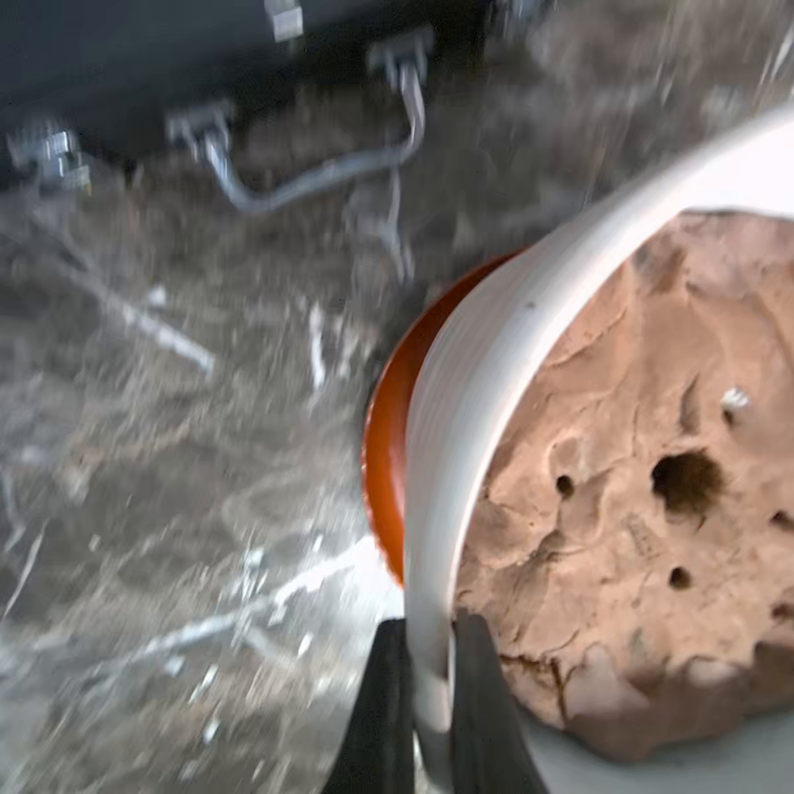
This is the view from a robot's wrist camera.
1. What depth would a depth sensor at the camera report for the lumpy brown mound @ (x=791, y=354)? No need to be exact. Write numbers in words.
eleven centimetres
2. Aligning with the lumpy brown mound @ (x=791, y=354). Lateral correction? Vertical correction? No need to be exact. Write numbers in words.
right nine centimetres and up four centimetres
